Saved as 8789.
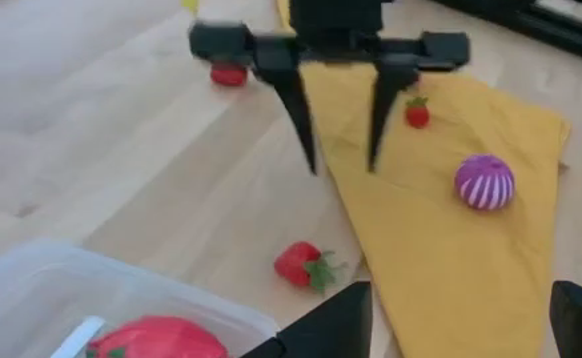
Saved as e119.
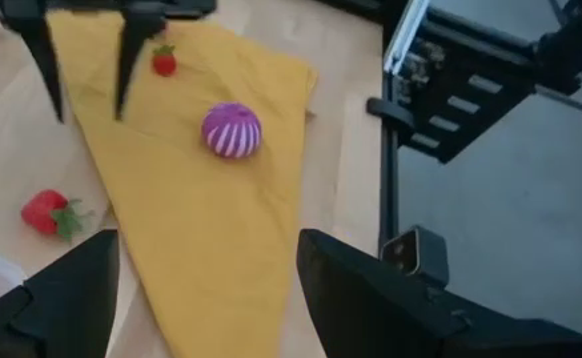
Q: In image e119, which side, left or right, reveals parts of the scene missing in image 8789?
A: right
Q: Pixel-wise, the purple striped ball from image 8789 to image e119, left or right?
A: left
